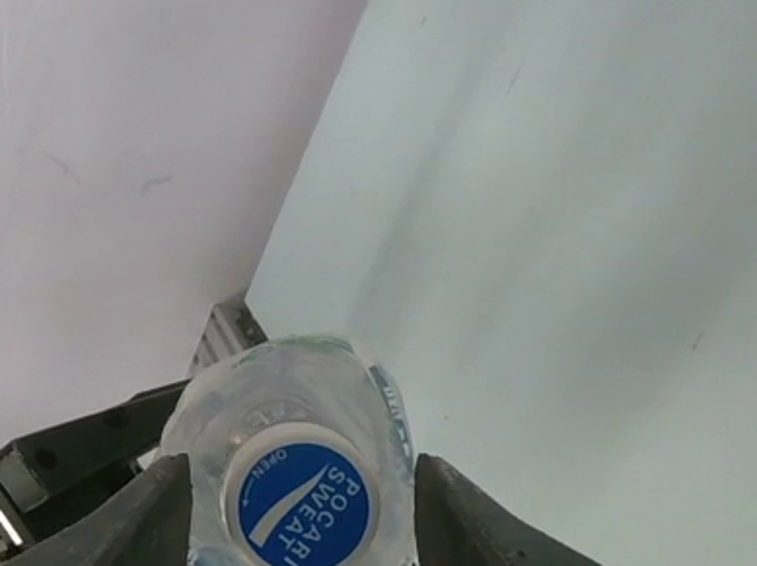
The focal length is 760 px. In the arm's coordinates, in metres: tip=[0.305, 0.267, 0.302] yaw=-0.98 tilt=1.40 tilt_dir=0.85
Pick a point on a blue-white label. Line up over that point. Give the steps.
Blue-white label: at (302, 502)
Where the gripper would land: (302, 466)
Offset right in the picture ≈ 0.004 m
Offset up in the picture ≈ -0.008 m
Picture right, in the arm's axes = (cos(yaw), sin(yaw)) = (cos(-0.98), sin(-0.98)) = (0.557, -0.830)
Picture up, in the arm's axes = (-sin(yaw), cos(yaw)) = (0.830, 0.557)
Move = offset right × picture right + offset up × picture up = 0.004 × (0.557, -0.830) + (-0.008) × (0.830, 0.557) = (-0.004, -0.008) m
Target = tip + move = (0.305, 0.267) + (-0.004, -0.008) = (0.301, 0.259) m
Length of the move = √((-0.004)² + (-0.008)²) = 0.009 m
Lined up already (within 0.02 m)? 0.009 < 0.02, so yes
